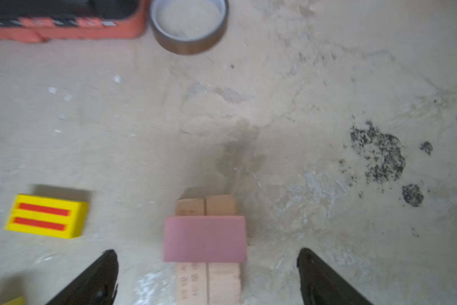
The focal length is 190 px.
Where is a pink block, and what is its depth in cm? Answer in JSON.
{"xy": [199, 238], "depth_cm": 13.6}
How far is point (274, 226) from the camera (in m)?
0.166
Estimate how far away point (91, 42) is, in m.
0.223
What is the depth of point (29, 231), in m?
0.158
